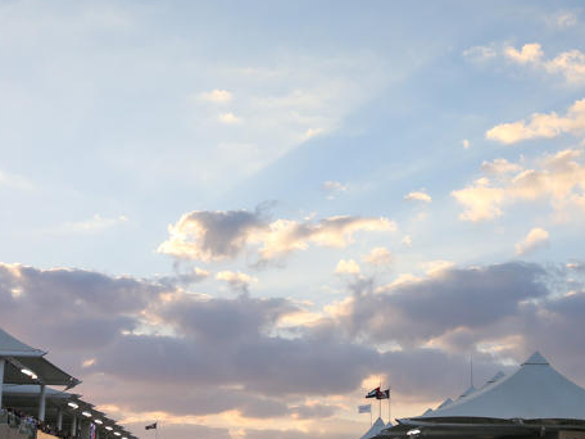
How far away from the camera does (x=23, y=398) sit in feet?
202

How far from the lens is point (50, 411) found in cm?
7132

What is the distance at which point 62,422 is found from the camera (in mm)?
75447

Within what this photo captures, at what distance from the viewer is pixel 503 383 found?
58544 mm

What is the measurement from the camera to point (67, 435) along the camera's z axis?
7008 centimetres

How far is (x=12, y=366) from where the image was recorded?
53.8 meters

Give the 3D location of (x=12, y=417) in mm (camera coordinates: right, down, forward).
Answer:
(-14867, 10529, 48738)

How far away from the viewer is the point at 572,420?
2108 inches

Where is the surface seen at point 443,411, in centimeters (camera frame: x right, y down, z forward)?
(942, 1201, 5751)

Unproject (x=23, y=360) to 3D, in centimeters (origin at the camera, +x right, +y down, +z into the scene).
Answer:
(-1489, 780, 5101)

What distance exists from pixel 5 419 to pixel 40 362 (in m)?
4.69

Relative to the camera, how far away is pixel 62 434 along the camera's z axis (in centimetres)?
6642

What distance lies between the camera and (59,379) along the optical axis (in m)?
56.1
